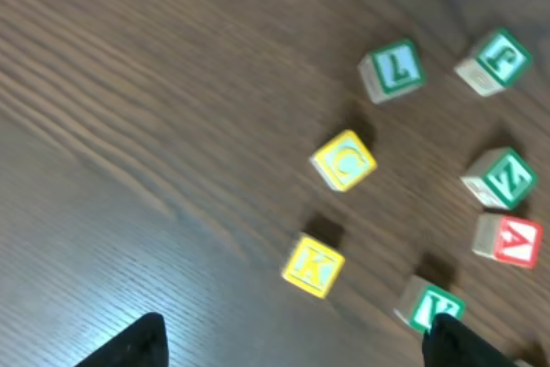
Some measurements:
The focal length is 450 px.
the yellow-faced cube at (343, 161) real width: 33 mm.
